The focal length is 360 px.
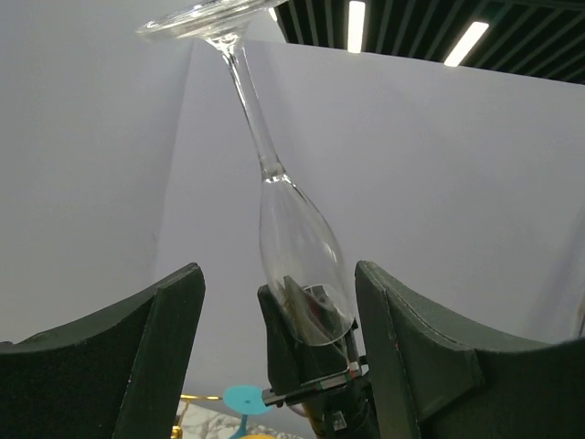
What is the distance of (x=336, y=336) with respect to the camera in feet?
0.806

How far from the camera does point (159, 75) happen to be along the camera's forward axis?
0.805 metres

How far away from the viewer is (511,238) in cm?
78.6

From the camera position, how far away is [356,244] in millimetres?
841

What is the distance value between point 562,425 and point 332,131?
83.0 cm

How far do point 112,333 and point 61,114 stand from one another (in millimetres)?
643

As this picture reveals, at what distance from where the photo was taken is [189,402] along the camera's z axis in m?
0.916

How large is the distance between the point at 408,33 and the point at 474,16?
1.726 feet

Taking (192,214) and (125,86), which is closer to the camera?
(125,86)

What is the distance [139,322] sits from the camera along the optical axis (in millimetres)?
88

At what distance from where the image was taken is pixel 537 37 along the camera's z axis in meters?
2.502

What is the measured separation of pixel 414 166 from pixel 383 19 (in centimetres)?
240.8

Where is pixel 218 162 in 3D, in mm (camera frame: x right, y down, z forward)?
(-193, -156, 900)

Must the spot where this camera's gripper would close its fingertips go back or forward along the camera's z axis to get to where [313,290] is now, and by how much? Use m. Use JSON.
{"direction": "forward", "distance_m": 0.067}

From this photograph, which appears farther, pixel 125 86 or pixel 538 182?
pixel 538 182

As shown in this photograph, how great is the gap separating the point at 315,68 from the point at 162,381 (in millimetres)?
842

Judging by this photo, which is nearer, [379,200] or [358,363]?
[358,363]

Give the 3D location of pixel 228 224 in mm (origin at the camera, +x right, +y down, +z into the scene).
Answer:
(-170, 0, 912)

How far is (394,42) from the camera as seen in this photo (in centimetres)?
299.2

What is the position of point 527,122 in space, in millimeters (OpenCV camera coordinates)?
(502, -221, 767)

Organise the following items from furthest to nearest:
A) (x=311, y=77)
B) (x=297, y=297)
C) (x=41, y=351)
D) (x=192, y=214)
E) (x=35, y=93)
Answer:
(x=192, y=214) → (x=311, y=77) → (x=35, y=93) → (x=297, y=297) → (x=41, y=351)

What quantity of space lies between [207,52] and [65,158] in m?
0.448

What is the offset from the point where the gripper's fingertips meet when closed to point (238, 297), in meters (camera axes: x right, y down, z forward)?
(-0.142, 0.171, 0.776)

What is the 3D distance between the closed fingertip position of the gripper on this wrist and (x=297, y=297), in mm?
77

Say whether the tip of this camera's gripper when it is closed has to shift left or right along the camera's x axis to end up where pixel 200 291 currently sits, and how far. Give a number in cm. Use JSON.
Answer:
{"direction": "left", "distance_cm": 3.1}

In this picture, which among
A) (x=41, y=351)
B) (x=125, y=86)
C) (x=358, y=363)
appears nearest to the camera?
(x=41, y=351)

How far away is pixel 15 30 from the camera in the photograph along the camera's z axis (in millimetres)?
485
